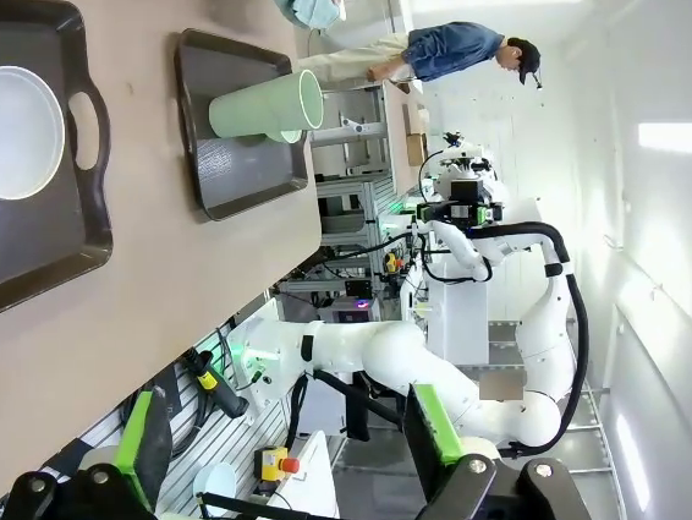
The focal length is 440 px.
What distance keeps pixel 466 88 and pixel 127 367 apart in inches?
194.66

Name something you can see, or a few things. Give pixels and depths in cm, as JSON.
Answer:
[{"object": "red emergency-stop button", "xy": [284, 464], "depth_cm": 99.5}]

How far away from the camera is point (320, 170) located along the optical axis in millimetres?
3610

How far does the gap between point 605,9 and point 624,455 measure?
13.211 feet

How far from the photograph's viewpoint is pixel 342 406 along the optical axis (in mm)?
2418

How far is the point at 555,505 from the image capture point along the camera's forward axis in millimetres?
82

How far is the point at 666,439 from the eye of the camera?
247.1 cm

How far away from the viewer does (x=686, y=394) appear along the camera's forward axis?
90.78 inches

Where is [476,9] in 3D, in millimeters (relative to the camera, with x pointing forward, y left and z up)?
(3618, -1256, 2363)

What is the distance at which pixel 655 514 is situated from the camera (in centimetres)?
233.4

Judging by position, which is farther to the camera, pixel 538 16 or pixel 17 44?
pixel 538 16

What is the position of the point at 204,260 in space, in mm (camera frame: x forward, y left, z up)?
(631, 208, 1)

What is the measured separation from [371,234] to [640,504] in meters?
3.074

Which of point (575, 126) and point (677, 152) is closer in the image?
point (677, 152)

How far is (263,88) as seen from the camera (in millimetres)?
587

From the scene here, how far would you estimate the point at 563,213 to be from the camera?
469.2 centimetres

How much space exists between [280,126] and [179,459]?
618 mm

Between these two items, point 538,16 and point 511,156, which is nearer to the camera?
point 538,16
